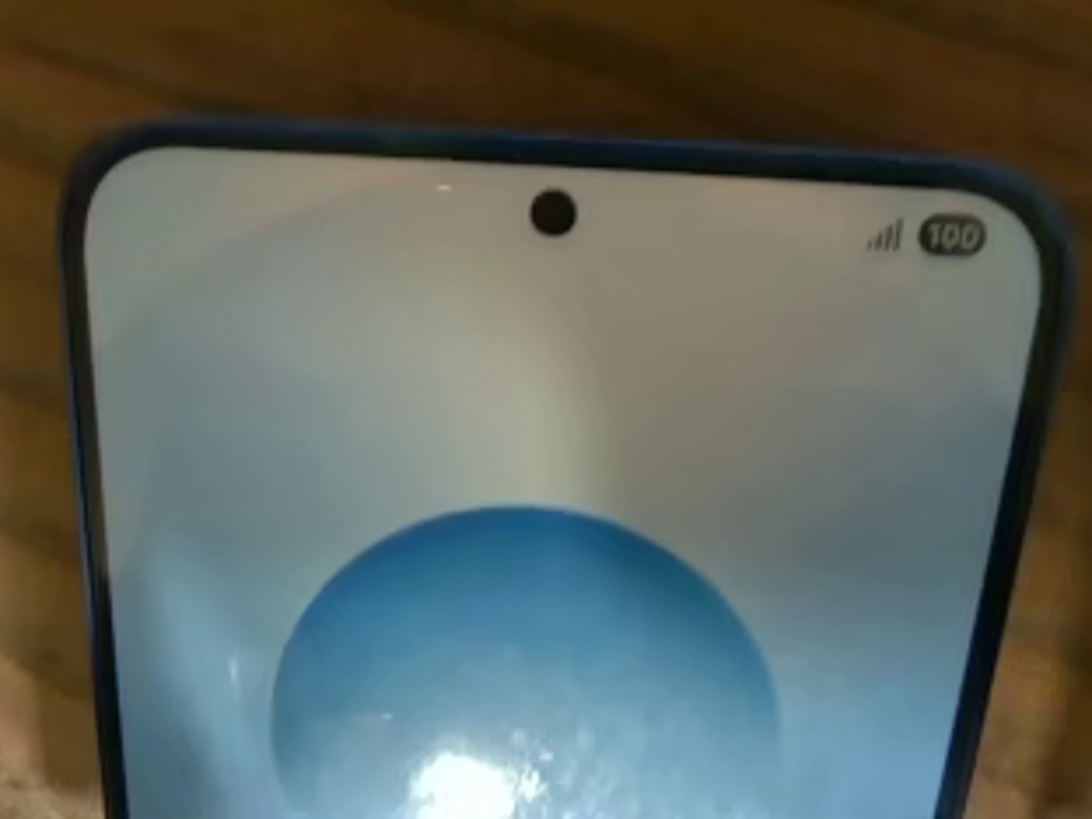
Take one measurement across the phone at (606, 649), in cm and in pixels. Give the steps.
Actual size ≈ 7.5 cm
Edge pixels: (96, 649), (995, 649)
Size in pixels = 995 - 96 = 899 px
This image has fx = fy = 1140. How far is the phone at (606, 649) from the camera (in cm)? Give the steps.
Depth = focal length × actual size / size in pixels = 1140 × 7.5 / 899 = 9.5 cm
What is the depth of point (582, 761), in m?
0.098
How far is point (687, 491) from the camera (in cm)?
8.9
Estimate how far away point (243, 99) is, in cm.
8.9
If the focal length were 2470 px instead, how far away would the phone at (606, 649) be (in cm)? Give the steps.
Depth = focal length × actual size / size in pixels = 2470 × 7.5 / 899 = 20.6 cm
